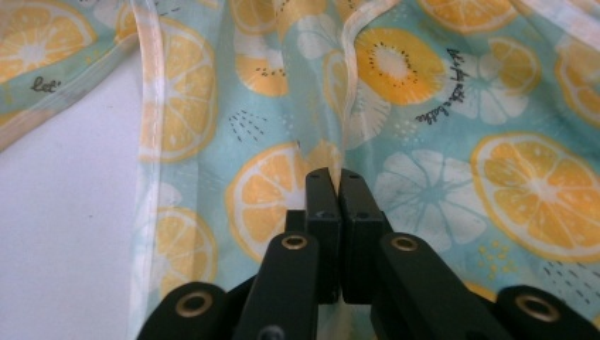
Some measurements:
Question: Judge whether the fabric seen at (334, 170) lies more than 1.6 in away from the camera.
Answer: yes

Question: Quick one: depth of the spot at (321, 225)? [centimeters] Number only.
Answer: 7.4

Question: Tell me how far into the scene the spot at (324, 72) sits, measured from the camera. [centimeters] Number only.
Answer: 9.9

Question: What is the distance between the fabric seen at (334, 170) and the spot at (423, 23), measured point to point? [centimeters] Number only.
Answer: 10.3

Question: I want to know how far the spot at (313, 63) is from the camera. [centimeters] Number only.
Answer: 9.9

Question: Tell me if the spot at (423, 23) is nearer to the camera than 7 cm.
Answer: no

